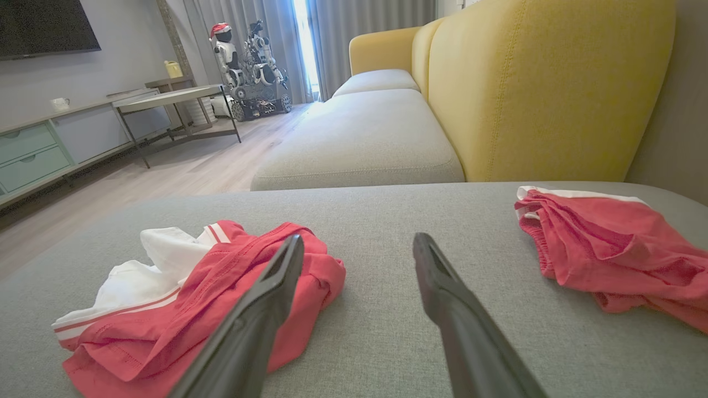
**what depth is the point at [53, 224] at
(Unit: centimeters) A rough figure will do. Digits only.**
145

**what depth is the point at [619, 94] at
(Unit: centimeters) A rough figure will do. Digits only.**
46

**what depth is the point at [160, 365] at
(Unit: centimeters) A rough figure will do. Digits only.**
21

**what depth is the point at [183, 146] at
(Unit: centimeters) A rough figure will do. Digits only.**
253

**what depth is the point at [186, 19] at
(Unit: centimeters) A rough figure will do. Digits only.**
314

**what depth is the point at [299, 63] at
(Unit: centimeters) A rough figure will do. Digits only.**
351

